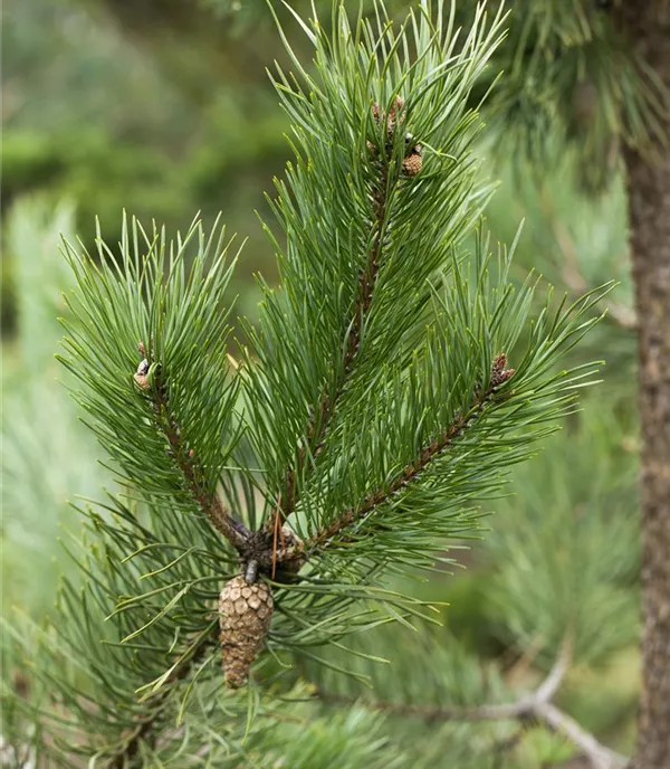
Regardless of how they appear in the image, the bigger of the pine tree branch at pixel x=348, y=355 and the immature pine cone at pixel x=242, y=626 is the pine tree branch.
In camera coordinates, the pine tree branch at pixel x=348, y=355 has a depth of 49 cm.
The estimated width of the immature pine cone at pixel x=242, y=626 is 2 cm.
